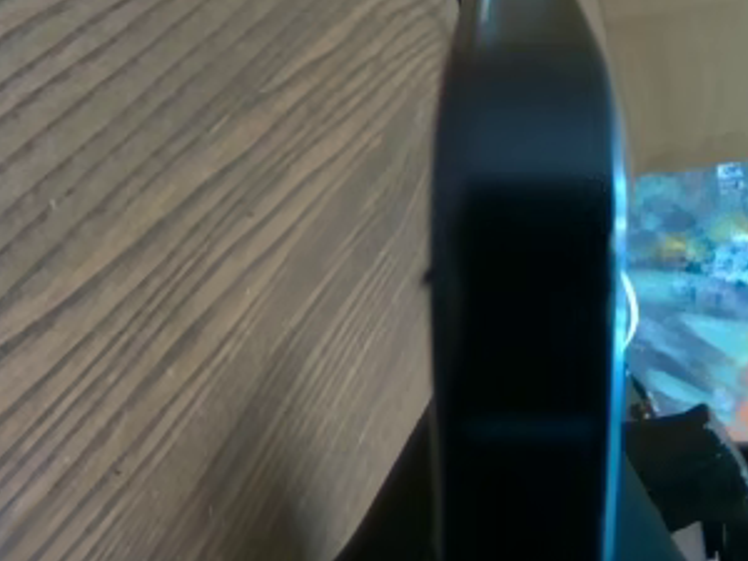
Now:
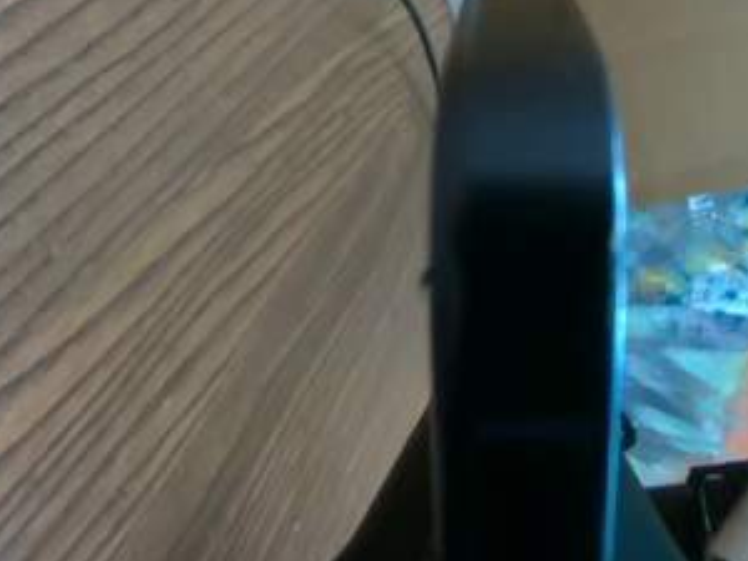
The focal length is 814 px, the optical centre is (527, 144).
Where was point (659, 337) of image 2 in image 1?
[676, 303]
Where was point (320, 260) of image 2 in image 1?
[340, 220]
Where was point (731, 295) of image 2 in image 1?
out of view
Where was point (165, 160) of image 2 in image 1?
[178, 109]
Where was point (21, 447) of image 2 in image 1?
[6, 421]
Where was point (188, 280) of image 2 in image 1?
[198, 240]
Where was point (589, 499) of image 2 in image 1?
on the gripper
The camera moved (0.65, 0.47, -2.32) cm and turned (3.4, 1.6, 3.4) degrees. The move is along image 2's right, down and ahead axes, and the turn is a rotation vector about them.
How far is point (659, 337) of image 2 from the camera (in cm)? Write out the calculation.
In image 1: (676, 303)
Lens distortion: small
With the camera's turn undone = (676, 303) rotated by (-3.4, -1.6, -3.4) degrees = (665, 344)
Disparity in y = 344 - 337 = 7 px, too small to triangulate
Estimated depth ≈ 116.7 cm
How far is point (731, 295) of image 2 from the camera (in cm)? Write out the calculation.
In image 1: out of view, so can't triangulate
Estimated depth ≈ 112.6 cm
